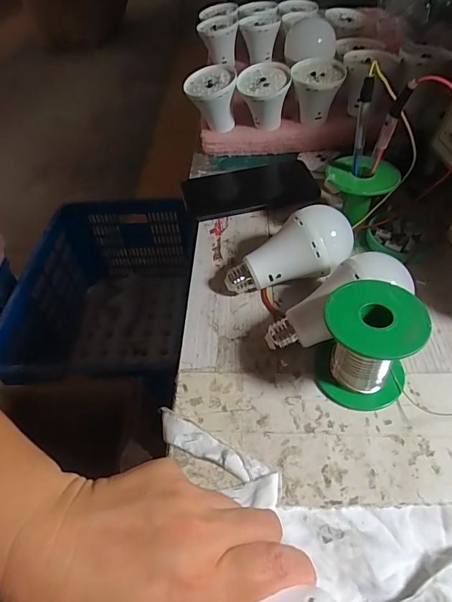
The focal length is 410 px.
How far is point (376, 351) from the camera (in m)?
0.269
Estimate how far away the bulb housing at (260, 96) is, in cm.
52.0
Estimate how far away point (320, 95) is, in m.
0.487
